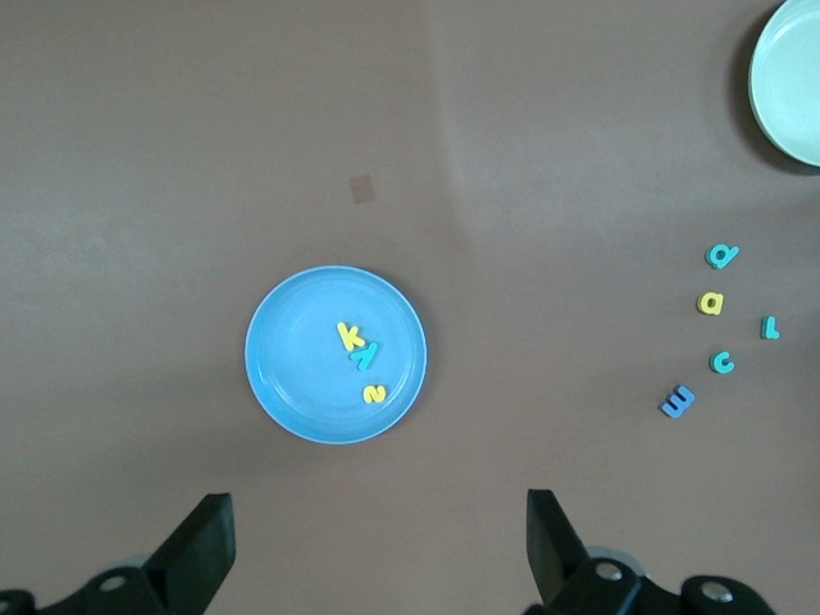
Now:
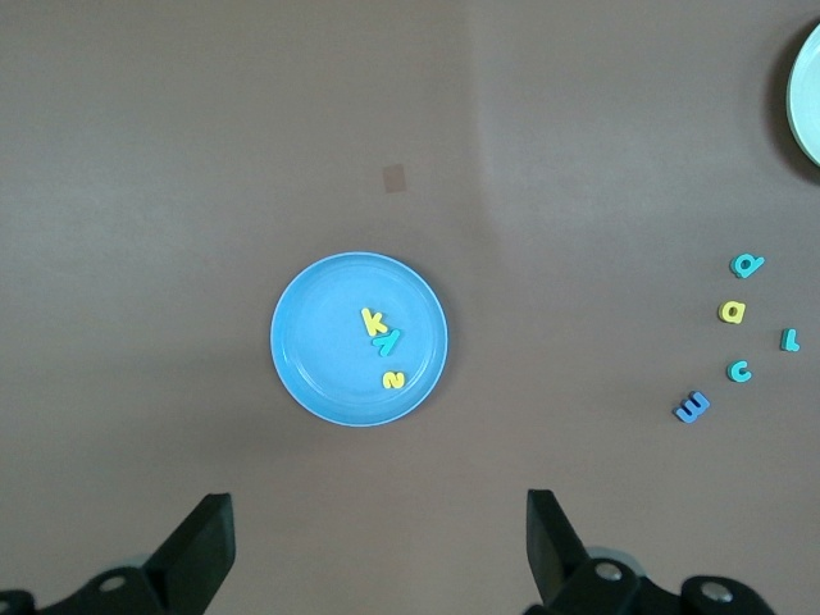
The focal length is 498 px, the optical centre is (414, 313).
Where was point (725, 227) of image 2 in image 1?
[698, 218]
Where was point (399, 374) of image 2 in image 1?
[379, 388]
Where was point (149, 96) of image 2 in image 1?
[105, 119]
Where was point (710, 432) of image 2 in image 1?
[697, 425]
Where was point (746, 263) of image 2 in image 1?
[721, 253]
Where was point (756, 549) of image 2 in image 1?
[751, 539]
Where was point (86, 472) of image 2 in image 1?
[62, 509]
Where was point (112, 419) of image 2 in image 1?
[86, 453]
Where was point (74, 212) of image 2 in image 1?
[34, 241]
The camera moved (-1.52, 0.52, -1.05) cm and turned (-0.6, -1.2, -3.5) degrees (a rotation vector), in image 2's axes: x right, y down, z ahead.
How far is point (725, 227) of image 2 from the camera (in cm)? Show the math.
Same point in image 1: (698, 218)
Lens distortion: small
Corrected for the turn = (698, 218) rotated by (0.6, 1.2, 3.5) degrees = (718, 229)
Shift in x = 718 - 725 = -7 px, too small to triangulate
Depth ≈ 56.6 cm
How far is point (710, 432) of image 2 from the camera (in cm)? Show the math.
Same point in image 1: (697, 425)
Lens distortion: small
Corrected for the turn = (697, 425) rotated by (0.6, 1.2, 3.5) degrees = (703, 438)
Shift in x = 703 - 710 = -7 px, too small to triangulate
Depth ≈ 59.4 cm
